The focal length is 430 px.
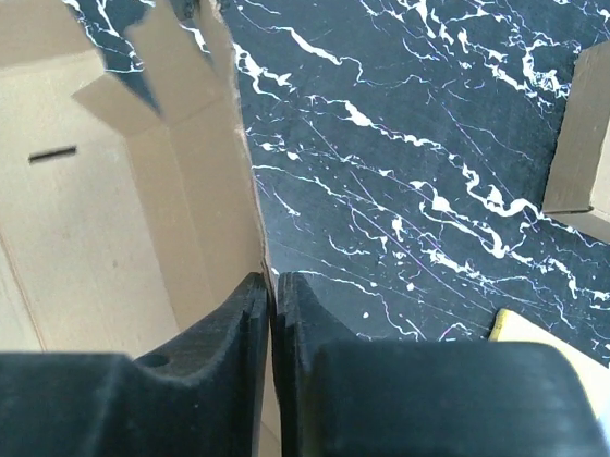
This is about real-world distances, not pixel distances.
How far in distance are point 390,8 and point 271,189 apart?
0.646 ft

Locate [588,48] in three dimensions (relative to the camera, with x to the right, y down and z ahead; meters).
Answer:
(0.288, -0.183, 0.438)

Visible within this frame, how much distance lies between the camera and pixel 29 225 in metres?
0.272

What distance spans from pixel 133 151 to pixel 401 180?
22.0 cm

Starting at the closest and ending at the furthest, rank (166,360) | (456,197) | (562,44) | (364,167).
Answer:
(166,360), (364,167), (456,197), (562,44)

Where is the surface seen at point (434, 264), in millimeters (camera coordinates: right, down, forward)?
(116, 33, 386)

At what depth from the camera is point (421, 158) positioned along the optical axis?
38.5 cm

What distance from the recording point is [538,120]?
0.428 metres

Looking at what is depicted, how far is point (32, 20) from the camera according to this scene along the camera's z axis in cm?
27.2

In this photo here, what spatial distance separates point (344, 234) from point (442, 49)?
0.197m

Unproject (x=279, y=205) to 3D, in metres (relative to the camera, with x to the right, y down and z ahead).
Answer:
(-0.021, -0.019, 0.343)

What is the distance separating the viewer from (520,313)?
1.362ft

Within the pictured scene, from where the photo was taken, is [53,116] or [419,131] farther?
[419,131]

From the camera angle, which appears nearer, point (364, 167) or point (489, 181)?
point (364, 167)

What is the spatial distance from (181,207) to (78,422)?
0.270 m

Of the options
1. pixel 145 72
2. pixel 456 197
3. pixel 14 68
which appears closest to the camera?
pixel 14 68

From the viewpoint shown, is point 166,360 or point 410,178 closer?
point 166,360

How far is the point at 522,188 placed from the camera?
41.9 centimetres

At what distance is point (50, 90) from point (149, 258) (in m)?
0.126

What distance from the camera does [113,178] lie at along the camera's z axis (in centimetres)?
28.5

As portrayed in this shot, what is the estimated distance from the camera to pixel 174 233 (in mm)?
294

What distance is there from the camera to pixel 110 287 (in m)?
0.288

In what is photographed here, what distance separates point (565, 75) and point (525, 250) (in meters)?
0.187
